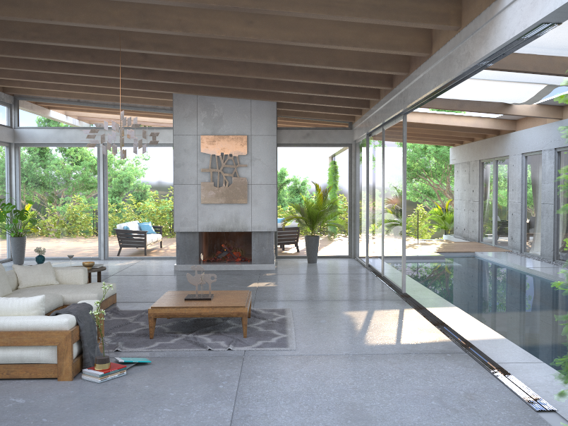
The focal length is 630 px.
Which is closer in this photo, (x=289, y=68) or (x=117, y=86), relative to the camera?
(x=289, y=68)

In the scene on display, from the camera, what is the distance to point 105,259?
572 inches

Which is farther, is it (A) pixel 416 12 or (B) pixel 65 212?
(B) pixel 65 212

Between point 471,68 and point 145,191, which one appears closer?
point 471,68

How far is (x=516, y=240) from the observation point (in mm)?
15621

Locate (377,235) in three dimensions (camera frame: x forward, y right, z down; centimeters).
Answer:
(1198, 179, 43)

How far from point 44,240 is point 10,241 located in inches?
47.7

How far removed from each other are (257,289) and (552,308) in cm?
440

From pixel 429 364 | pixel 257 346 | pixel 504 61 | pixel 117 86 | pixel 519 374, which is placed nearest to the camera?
pixel 519 374

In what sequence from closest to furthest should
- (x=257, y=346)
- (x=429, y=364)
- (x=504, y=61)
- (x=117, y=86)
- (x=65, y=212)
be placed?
1. (x=429, y=364)
2. (x=257, y=346)
3. (x=504, y=61)
4. (x=117, y=86)
5. (x=65, y=212)

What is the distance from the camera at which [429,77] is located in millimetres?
7306

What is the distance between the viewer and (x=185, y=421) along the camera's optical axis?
14.1ft

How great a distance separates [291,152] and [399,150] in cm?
510

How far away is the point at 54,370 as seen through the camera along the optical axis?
526cm

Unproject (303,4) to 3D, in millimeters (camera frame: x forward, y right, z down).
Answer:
(5928, 188, -1972)

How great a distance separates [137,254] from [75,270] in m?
5.95

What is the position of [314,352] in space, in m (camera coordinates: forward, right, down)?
(6.09, 0.30, 1.36)

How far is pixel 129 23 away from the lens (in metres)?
7.08

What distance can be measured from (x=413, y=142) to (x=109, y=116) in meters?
11.0

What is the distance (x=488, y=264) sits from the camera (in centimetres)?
1369

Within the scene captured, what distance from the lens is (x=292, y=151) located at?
14.6 meters

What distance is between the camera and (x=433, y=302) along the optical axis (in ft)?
28.8

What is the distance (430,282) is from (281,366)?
6.09 metres
